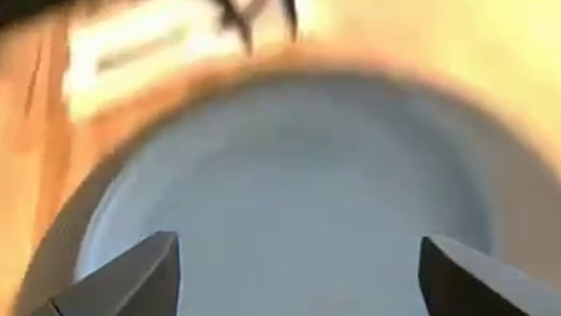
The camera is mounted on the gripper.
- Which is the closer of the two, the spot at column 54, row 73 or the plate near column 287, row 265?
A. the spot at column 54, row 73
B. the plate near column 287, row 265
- B. the plate near column 287, row 265
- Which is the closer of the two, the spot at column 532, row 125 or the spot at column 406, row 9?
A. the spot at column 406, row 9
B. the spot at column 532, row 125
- B. the spot at column 532, row 125
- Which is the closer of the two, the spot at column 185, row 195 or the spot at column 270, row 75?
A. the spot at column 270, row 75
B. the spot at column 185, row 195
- B. the spot at column 185, row 195
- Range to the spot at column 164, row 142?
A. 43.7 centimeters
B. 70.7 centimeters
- A. 43.7 centimeters
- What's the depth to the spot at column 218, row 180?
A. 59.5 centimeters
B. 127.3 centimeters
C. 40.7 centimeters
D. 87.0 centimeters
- C. 40.7 centimeters
